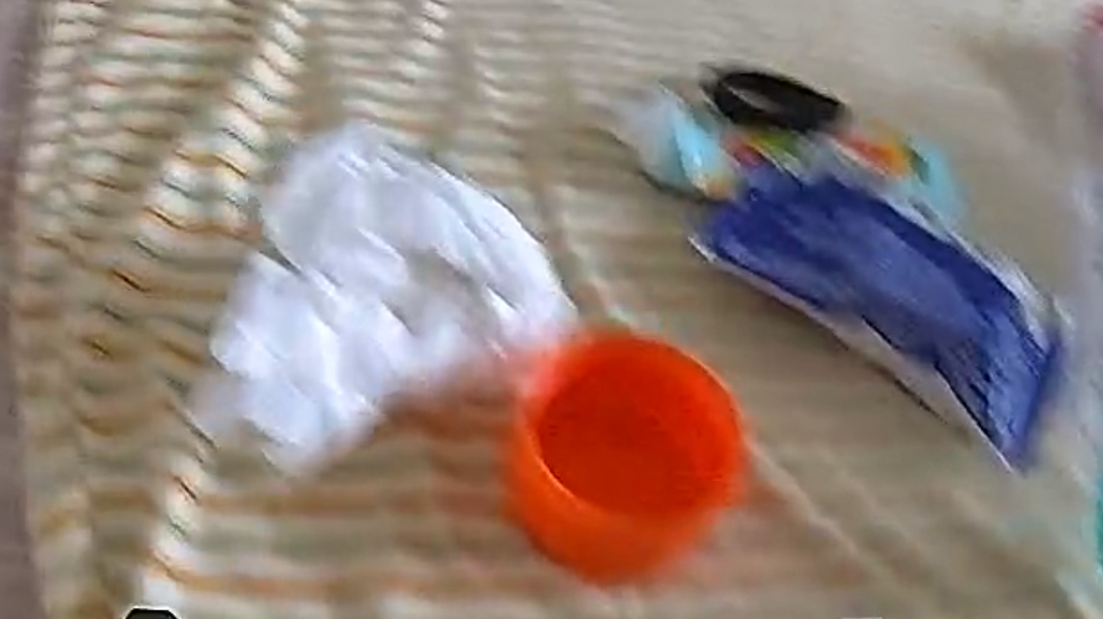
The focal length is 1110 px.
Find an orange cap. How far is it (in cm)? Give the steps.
Position in the image: (624, 454)
Edges: (533, 547), (701, 363)
Size in the image = √((701 - 533)² + (547 - 363)²) = 249 px
Actual size ≈ 5.1 cm
Depth = focal length × actual size / size in the image = 1110 × 5.1 / 249 = 22.7 cm
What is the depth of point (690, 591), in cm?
22.1
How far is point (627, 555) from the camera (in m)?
0.211
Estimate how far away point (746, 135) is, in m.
0.295
